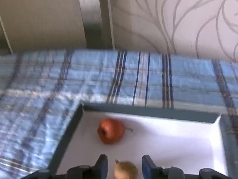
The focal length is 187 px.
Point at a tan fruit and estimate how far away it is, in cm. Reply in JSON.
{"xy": [125, 172], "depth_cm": 17.9}
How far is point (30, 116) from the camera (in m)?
0.276
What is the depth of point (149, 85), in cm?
31.3
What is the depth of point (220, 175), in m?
0.078
